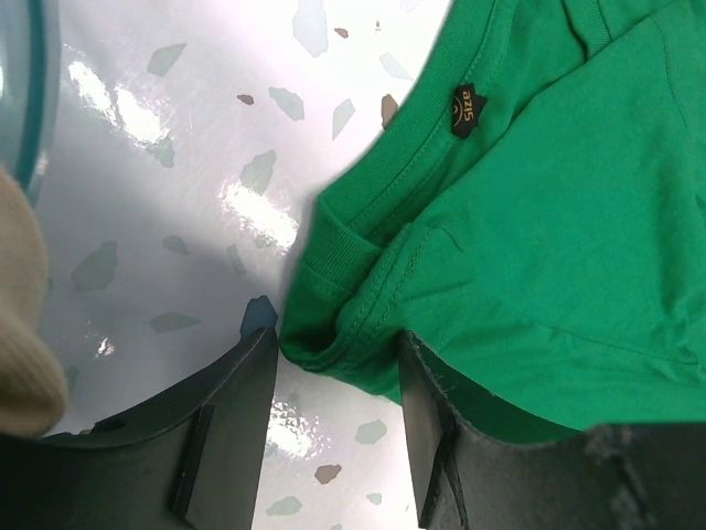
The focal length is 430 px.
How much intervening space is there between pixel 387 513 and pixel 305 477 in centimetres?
4.7

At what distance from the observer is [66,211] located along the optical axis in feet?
0.40

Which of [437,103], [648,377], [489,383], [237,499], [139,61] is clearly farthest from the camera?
[648,377]

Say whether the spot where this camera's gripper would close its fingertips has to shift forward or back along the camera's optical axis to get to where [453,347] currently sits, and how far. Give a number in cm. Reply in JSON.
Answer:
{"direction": "forward", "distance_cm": 3.1}

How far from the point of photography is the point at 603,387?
233 mm

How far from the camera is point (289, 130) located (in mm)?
146

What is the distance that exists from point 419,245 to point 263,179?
0.06 m

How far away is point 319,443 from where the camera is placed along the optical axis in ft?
0.55

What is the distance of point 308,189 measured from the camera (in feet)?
0.50

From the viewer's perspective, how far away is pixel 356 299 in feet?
0.47

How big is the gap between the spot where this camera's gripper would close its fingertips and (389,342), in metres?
0.02

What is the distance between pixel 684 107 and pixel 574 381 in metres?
0.15

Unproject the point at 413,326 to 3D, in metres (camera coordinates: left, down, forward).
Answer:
(-0.019, 0.021, 0.154)

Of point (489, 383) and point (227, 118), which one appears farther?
point (489, 383)

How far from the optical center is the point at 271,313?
15.2cm

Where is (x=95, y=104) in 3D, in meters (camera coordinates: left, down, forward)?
(0.076, -0.047, 0.122)

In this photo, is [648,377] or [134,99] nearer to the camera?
[134,99]

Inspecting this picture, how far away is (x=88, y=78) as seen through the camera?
0.12m

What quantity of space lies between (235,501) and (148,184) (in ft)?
0.30

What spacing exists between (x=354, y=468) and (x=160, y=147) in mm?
141

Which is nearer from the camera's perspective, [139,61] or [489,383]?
[139,61]

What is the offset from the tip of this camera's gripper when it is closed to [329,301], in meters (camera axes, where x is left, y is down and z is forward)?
(0.002, -0.013, 0.001)

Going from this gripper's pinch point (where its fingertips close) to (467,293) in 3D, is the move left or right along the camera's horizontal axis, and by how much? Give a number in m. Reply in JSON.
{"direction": "right", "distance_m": 0.051}

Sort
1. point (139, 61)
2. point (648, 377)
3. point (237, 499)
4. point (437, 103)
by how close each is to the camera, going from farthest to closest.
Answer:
point (648, 377)
point (437, 103)
point (139, 61)
point (237, 499)

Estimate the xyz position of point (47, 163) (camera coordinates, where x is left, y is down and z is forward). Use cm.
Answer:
(8.7, -2.9, 11.9)

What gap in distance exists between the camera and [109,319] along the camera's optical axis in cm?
13.1

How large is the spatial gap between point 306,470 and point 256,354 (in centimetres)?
7.4
